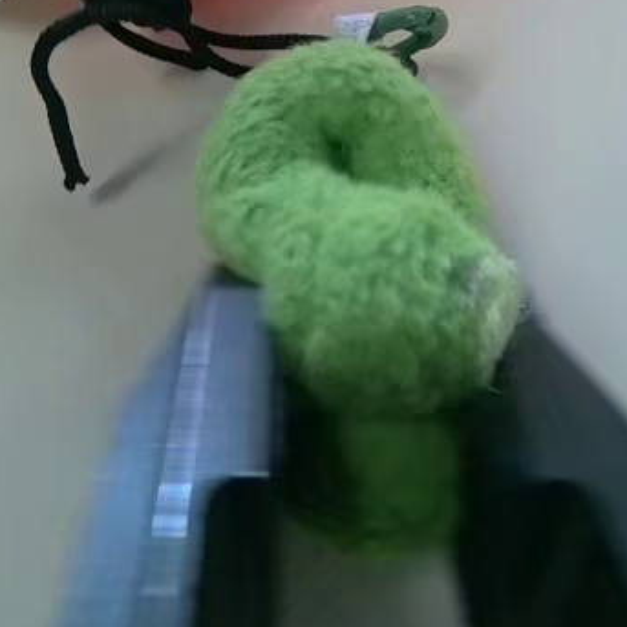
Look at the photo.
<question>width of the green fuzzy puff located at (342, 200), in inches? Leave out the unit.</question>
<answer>0.9</answer>
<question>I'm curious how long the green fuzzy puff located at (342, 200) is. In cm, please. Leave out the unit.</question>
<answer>5.9</answer>
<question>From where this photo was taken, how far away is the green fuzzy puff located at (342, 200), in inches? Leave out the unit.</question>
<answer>3.0</answer>
